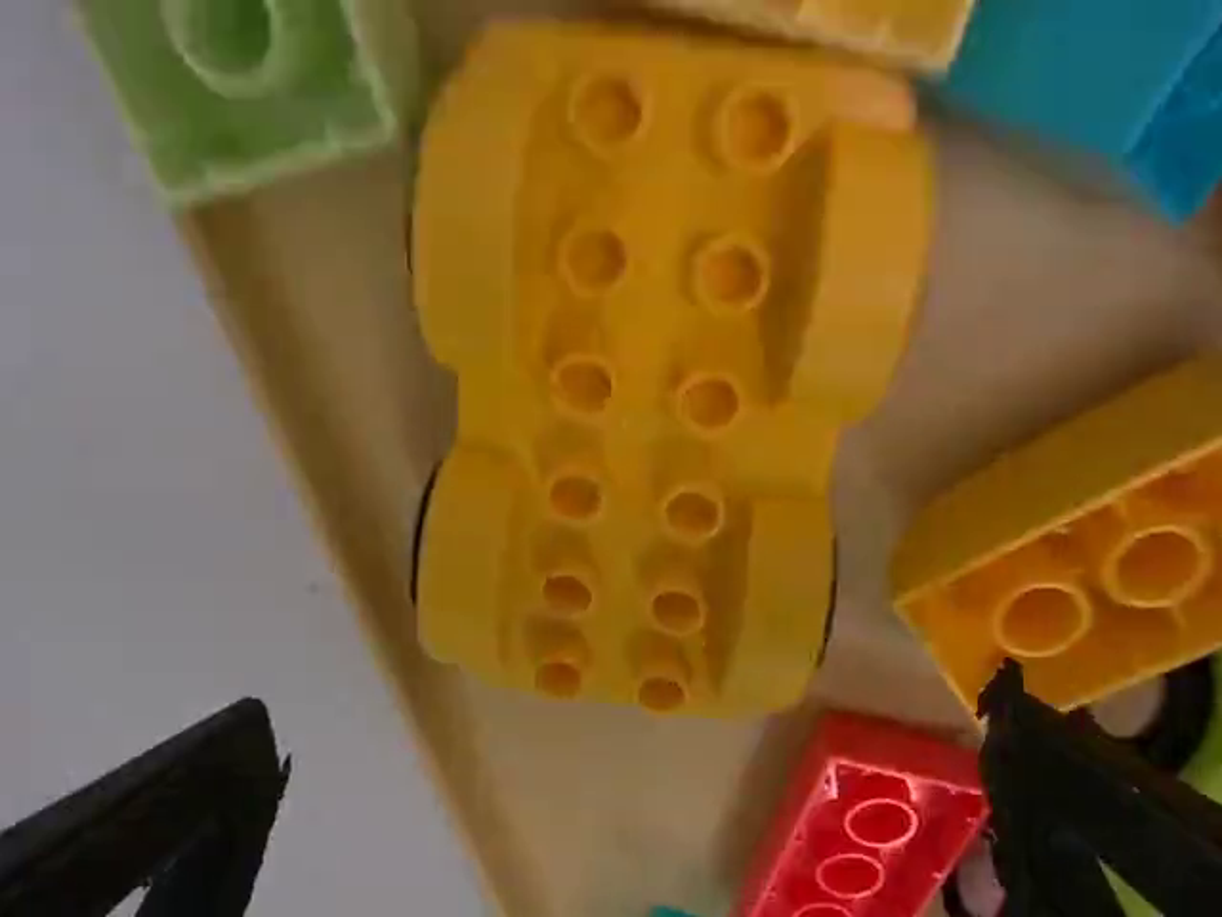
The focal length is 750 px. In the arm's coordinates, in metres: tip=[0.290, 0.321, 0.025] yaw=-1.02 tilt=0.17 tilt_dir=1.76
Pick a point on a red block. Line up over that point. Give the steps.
Red block: at (884, 807)
Spot straight below the gripper: (651, 642)
Offset right in the image ≈ 0.042 m
Offset up in the image ≈ -0.043 m
Image right, in the arm's axes = (cos(yaw), sin(yaw)) = (cos(-1.02), sin(-1.02)) = (0.523, -0.852)
Image up, in the arm's axes = (-sin(yaw), cos(yaw)) = (0.852, 0.523)
Move = offset right × image right + offset up × image up = 0.042 × (0.523, -0.852) + (-0.043) × (0.852, 0.523) = (-0.015, -0.058) m
New position = tip + move = (0.290, 0.321) + (-0.015, -0.058) = (0.275, 0.263) m
Length of the move = √((-0.015)² + (-0.058)²) = 0.060 m
Lined up before moving (within 0.02 m)? 0.060 ≥ 0.02, so no
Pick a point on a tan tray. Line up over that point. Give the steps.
Tan tray: at (592, 810)
Spot straight below the gripper: (651, 642)
Offset right in the image ≈ -0.016 m
Offset up in the image ≈ -0.069 m
Image right, in the arm's axes = (cos(yaw), sin(yaw)) = (cos(-1.02), sin(-1.02)) = (0.523, -0.852)
Image up, in the arm's axes = (-sin(yaw), cos(yaw)) = (0.852, 0.523)
Move = offset right × image right + offset up × image up = -0.016 × (0.523, -0.852) + (-0.069) × (0.852, 0.523) = (-0.067, -0.022) m
New position = tip + move = (0.290, 0.321) + (-0.067, -0.022) = (0.223, 0.299) m
Length of the move = √((-0.067)² + (-0.022)²) = 0.071 m
Lined up before moving (within 0.02 m)? 0.071 ≥ 0.02, so no
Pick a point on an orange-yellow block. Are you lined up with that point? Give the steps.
Orange-yellow block: at (673, 230)
Spot straight below the gripper: (651, 642)
Offset right in the image ≈ 0.003 m
Offset up in the image ≈ 0.059 m
Image right, in the arm's axes = (cos(yaw), sin(yaw)) = (cos(-1.02), sin(-1.02)) = (0.523, -0.852)
Image up, in the arm's axes = (-sin(yaw), cos(yaw)) = (0.852, 0.523)
Move = offset right × image right + offset up × image up = 0.003 × (0.523, -0.852) + 0.059 × (0.852, 0.523) = (0.052, 0.028) m
New position = tip + move = (0.290, 0.321) + (0.052, 0.028) = (0.342, 0.349) m
Length of the move = √(0.052² + 0.028²) = 0.059 m
Lined up (within 0.02 m)? 0.059 ≥ 0.02, so no
